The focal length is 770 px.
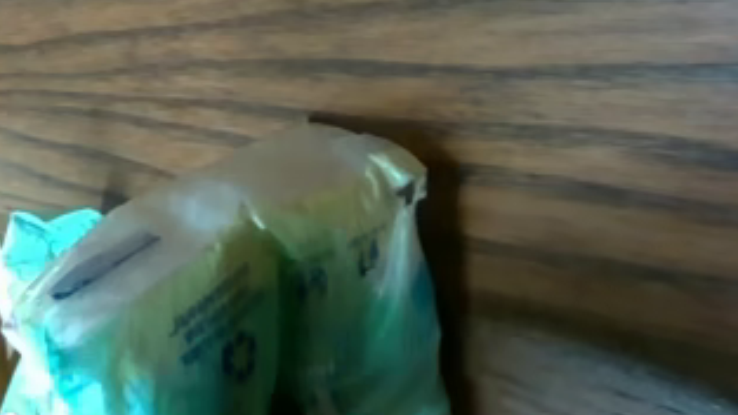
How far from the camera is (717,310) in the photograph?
82mm

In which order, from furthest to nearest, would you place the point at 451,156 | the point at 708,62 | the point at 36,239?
the point at 36,239
the point at 451,156
the point at 708,62

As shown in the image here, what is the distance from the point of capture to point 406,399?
10.0 centimetres

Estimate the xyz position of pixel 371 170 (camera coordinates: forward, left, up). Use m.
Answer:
(0.091, 0.000, 0.004)

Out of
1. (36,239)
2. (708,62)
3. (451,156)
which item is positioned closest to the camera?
(708,62)

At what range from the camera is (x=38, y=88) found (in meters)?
0.155

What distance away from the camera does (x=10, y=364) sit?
0.229 metres

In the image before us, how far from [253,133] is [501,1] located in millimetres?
47

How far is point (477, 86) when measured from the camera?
88 mm

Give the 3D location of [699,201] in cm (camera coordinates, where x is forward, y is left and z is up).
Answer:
(7.8, -3.0, 0.1)

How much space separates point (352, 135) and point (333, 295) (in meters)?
0.021

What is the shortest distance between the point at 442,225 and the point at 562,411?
2.6cm

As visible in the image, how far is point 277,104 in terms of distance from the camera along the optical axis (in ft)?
0.359

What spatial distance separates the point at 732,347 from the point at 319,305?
41 mm

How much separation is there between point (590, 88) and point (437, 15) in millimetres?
18

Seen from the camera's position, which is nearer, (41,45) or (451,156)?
(451,156)

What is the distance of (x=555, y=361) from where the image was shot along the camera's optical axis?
0.098 metres

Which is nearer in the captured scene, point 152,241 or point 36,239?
point 152,241

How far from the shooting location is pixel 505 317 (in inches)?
3.91

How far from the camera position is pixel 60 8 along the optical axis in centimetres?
13.6

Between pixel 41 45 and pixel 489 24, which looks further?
pixel 41 45

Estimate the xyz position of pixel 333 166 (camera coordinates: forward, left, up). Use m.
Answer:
(0.092, 0.004, 0.005)

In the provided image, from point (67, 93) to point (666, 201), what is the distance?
0.377 feet
